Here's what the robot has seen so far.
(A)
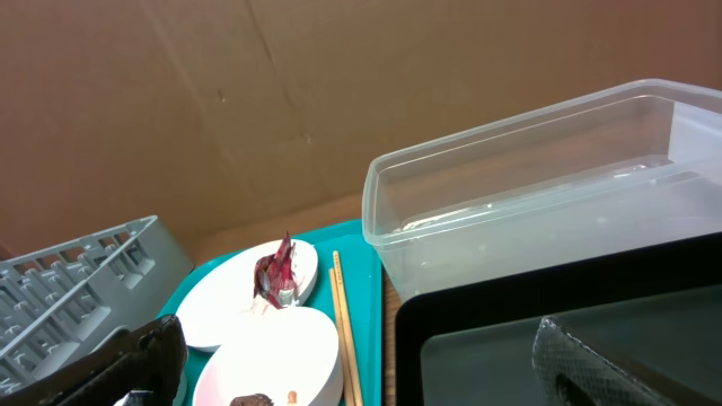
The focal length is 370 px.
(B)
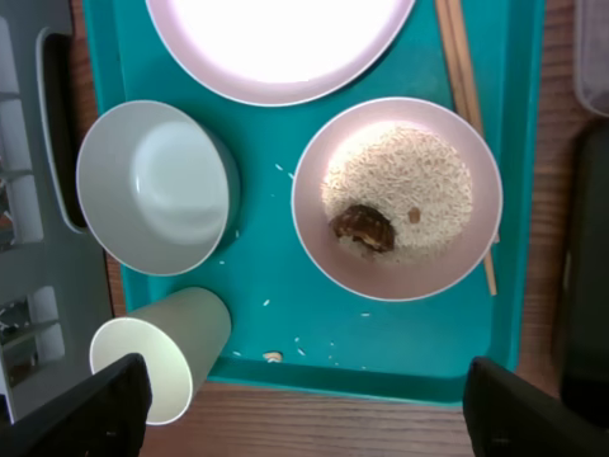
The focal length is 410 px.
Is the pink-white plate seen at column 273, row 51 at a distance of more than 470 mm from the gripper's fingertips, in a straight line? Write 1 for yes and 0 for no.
0
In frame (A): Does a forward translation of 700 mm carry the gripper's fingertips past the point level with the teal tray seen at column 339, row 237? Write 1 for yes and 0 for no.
1
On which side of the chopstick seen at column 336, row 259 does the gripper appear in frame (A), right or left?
right
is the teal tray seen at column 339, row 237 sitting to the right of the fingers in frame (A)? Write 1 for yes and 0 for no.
0
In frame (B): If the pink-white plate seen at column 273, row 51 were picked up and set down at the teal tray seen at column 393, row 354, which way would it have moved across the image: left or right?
right
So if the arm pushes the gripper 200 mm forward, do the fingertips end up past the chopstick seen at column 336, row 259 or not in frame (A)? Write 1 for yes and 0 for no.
0
